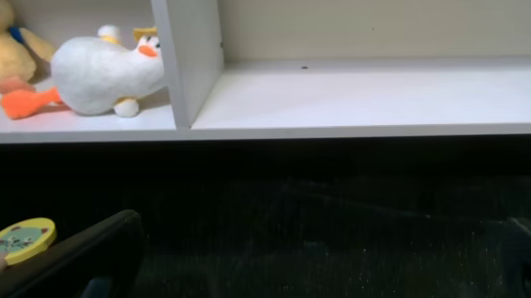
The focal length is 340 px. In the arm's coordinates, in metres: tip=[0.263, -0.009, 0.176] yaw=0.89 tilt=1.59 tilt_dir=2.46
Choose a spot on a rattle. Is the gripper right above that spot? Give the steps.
Rattle: at (15, 239)
Going straight down, the gripper lands: below the picture
Error right in the picture: about -0.265 m
Error up in the picture: about 0.135 m
Picture right, in the arm's axes = (cos(yaw), sin(yaw)) = (cos(0.89), sin(0.89)) = (0.629, 0.777)
Picture up, in the arm's axes = (-sin(yaw), cos(yaw)) = (-0.777, 0.629)
Move = error right * picture right + error up * picture up = -0.265 * (0.629, 0.777) + 0.135 * (-0.777, 0.629) = (-0.272, -0.121) m
New position = tip + move = (0.263, -0.009) + (-0.272, -0.121) = (-0.009, -0.130) m
Distance to move = sqrt((-0.272)^2 + (-0.121)^2) = 0.298 m
Lined up (within 0.02 m)? 0.298 >= 0.02, so no
